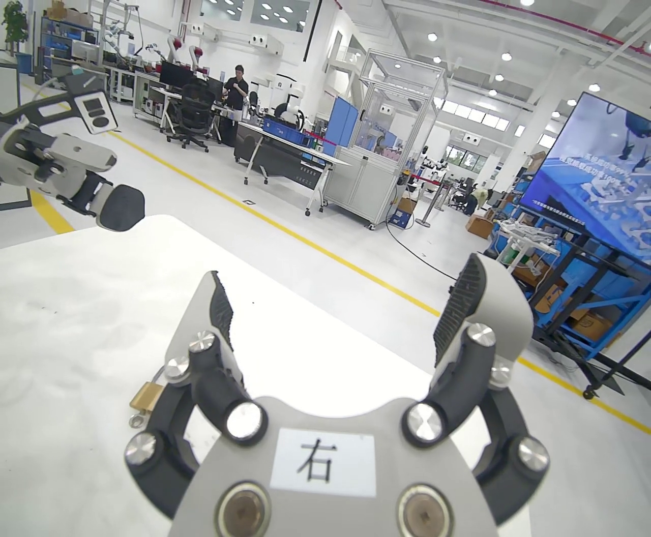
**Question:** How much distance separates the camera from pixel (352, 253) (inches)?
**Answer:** 100.1 in

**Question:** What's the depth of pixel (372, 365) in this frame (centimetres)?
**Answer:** 46.6 cm

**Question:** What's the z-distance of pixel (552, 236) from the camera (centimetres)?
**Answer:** 247.0 cm

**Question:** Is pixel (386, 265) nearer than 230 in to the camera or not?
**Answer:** yes

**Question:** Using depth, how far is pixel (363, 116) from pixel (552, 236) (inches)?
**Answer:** 102.6 in

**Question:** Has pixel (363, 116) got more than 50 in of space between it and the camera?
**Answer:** yes

